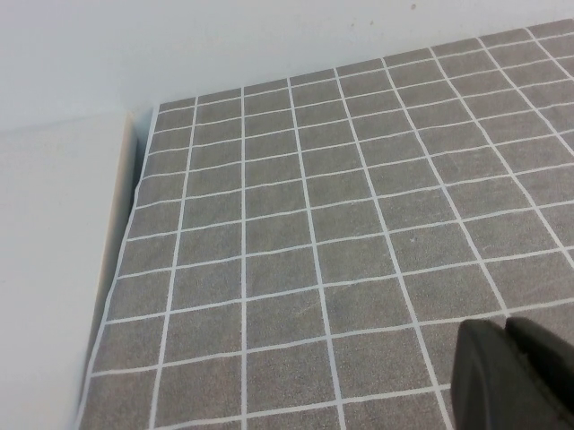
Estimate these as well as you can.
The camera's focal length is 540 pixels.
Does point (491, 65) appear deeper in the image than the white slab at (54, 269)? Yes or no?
yes

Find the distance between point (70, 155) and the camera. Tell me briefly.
The range from the camera to point (70, 155) is 54.7 centimeters.

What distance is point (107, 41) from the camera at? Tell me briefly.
The depth of point (107, 41) is 55.2 centimeters.

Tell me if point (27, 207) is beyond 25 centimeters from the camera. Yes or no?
yes

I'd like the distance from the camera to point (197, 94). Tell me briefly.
From where the picture was taken, point (197, 94) is about 60.5 centimeters away.

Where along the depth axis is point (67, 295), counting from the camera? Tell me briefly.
Looking through the camera, point (67, 295) is about 38.5 centimeters away.

